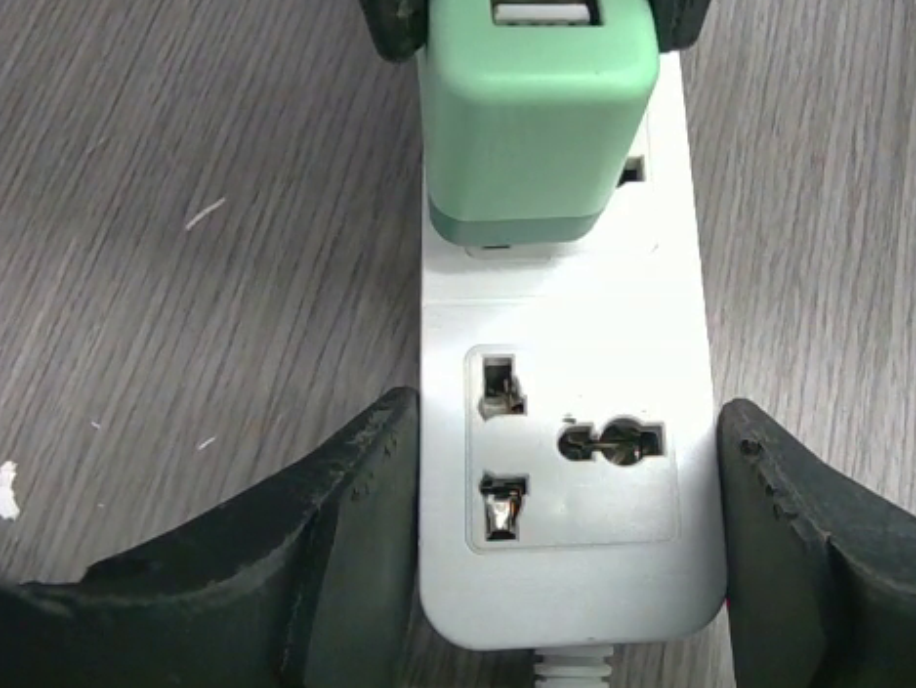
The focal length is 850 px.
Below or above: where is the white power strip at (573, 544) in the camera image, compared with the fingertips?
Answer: Below
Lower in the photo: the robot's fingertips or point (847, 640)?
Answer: Point (847, 640)
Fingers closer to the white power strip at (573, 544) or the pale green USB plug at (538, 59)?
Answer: The white power strip
